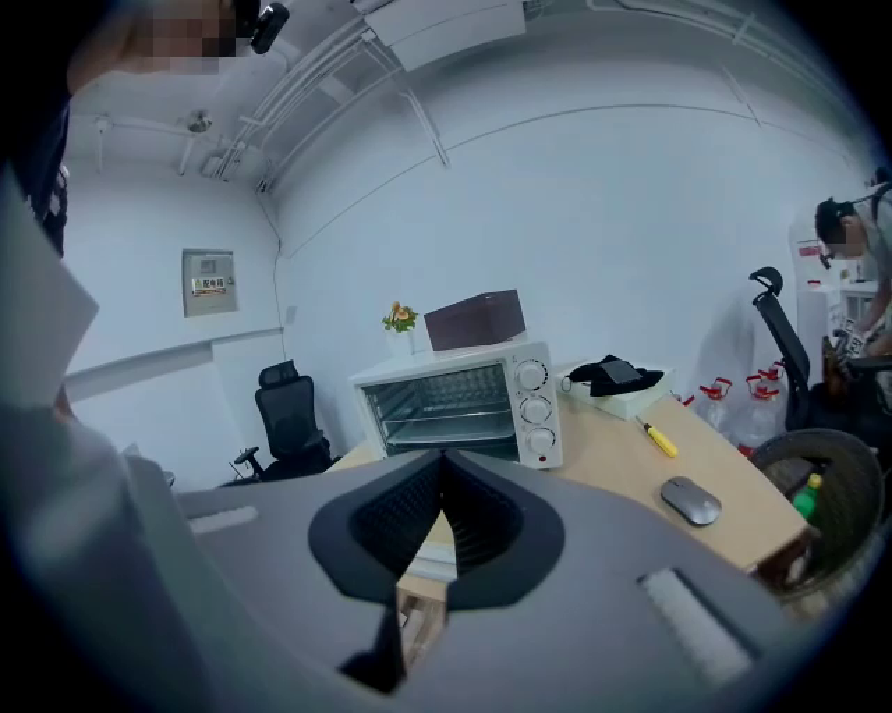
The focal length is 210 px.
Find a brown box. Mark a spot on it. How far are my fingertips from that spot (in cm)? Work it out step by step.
Where the fingertips would meet: at (435, 448), depth ≈ 10.7 cm
Brown box: at (491, 318), depth ≈ 38.4 cm
Forward = object depth - fingertip depth = 38.4 - 10.7 = 27.7 cm
Right of the fingertips ≈ 8.7 cm
Down from the fingertips ≈ -11.0 cm
Distance = √(forward² + right² + down²) = √(27.7² + 8.7² + (-11.0)²) = 31.0 cm
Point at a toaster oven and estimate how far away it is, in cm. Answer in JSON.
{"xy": [484, 400], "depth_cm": 58.9}
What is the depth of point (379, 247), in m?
1.262
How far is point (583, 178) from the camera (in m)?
0.801
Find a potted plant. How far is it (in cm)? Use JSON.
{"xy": [400, 320], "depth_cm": 56.6}
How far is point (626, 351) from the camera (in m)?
0.902
